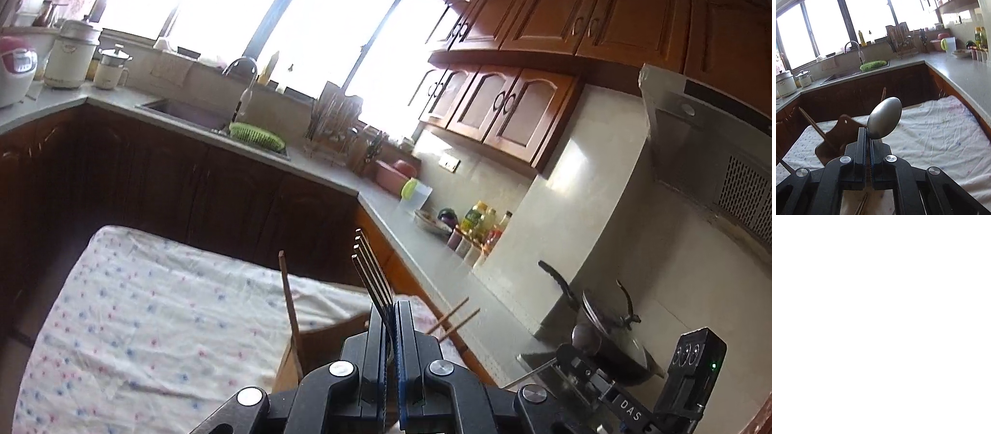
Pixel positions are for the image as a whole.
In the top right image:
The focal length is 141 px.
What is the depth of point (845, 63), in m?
1.761
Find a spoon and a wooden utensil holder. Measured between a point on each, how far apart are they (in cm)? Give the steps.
Spoon: at (885, 119), depth ~ 9.8 cm
Wooden utensil holder: at (839, 139), depth ~ 31.6 cm
Offset across the image ~ 11.5 cm
Depth offset = 31.6 - 9.8 = 21.8 cm
Total distance = sqrt(offset across the image**2 + depth offset**2) = sqrt(11.5**2 + 21.8**2) = 24.6 cm
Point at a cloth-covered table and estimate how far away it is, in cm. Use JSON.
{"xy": [942, 144], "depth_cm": 33.4}
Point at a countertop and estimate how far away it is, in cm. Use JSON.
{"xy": [983, 87], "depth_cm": 41.4}
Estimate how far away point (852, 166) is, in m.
0.075
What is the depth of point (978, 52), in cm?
66.7
